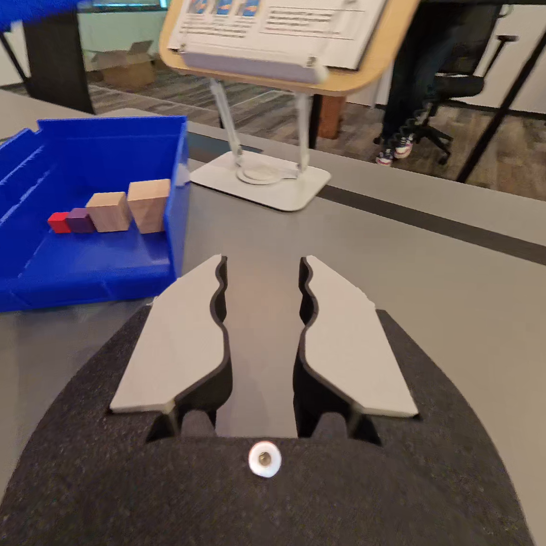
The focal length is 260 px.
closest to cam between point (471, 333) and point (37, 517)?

point (37, 517)

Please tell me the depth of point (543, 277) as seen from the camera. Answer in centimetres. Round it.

32

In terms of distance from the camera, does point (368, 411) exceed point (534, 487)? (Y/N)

N.

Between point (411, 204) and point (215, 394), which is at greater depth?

point (411, 204)

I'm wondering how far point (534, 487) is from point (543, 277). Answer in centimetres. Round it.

25

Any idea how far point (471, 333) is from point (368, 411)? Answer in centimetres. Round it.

27

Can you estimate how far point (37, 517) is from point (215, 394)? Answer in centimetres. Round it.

4

